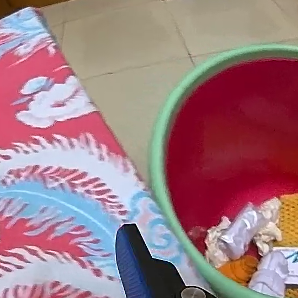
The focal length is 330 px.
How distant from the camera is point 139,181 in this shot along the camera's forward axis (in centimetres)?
20.9

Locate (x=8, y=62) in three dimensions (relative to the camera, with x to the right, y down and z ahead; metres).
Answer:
(-0.148, -0.096, 0.332)

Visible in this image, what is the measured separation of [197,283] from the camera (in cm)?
16.4

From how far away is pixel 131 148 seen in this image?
3.148 ft

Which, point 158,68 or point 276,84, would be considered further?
point 158,68

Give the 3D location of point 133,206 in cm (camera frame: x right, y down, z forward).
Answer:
(-0.8, 3.4, 19.8)

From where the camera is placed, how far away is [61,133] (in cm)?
24.6

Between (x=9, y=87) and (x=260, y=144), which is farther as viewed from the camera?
(x=260, y=144)

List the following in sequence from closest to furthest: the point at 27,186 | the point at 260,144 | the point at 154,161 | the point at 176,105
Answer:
the point at 27,186
the point at 154,161
the point at 176,105
the point at 260,144

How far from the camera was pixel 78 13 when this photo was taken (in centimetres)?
152.4

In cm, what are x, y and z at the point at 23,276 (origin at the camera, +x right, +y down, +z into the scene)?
(-7.0, 7.6, 17.8)

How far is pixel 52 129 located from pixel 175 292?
0.646 ft

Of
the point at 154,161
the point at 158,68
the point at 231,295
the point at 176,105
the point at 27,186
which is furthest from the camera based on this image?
the point at 158,68

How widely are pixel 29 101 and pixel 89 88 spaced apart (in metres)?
0.898

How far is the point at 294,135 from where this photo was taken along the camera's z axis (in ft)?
1.213

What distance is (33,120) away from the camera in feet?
0.863

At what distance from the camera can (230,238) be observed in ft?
1.280

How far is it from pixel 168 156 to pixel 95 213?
9.2 cm

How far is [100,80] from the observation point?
3.843ft

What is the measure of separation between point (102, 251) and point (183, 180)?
154 mm

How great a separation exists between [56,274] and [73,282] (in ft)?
0.039

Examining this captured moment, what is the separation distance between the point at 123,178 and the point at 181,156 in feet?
0.338

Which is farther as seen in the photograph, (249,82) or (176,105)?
(249,82)
